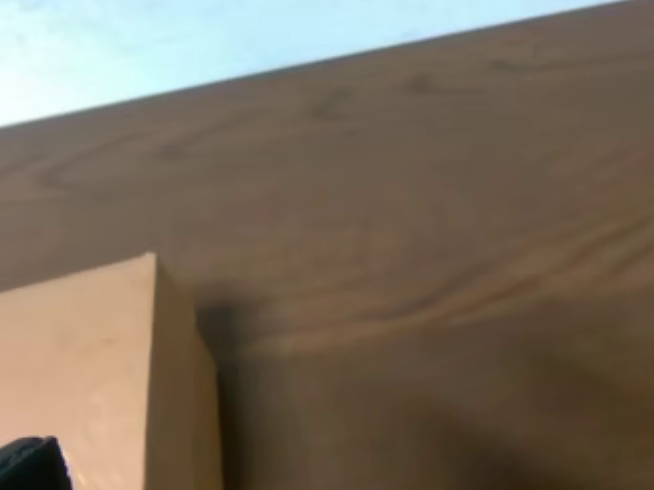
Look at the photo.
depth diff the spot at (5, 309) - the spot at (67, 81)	-32.6 centimetres
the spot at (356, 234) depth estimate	46.1 centimetres
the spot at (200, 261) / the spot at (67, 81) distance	28.9 centimetres
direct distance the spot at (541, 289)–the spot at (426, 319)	7.4 centimetres
